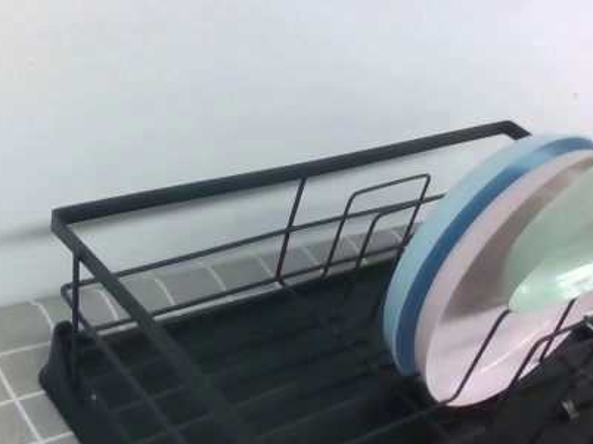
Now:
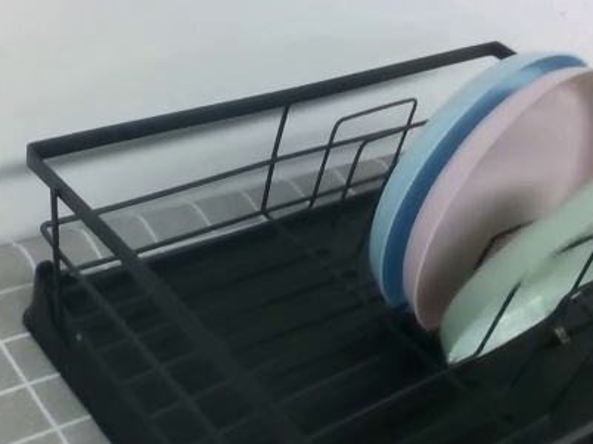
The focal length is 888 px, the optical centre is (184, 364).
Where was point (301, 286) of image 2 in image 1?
[313, 353]
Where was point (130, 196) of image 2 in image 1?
[148, 260]
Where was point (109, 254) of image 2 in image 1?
[126, 316]
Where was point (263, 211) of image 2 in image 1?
[277, 278]
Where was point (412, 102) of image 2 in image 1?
[425, 178]
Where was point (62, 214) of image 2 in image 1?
[83, 277]
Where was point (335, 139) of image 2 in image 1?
[350, 211]
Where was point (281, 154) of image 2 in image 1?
[296, 223]
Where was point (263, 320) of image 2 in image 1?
[275, 386]
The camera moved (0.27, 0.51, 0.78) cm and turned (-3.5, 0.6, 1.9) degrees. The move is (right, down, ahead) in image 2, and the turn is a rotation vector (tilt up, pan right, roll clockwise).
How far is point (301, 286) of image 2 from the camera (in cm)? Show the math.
Same point in image 1: (313, 353)
Lens distortion: small
With the camera's turn undone = (313, 353) rotated by (3.5, -0.6, -1.9) degrees = (303, 295)
Shift in y = 295 - 286 = 9 px, too small to triangulate
Estimated depth ≈ 61.7 cm
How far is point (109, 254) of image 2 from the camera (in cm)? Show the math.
Same point in image 1: (126, 316)
Lens distortion: small
With the camera's turn undone = (126, 316) rotated by (3.5, -0.6, -1.9) degrees = (114, 263)
Shift in y = 263 - 254 = 9 px, too small to triangulate
Estimated depth ≈ 62.5 cm
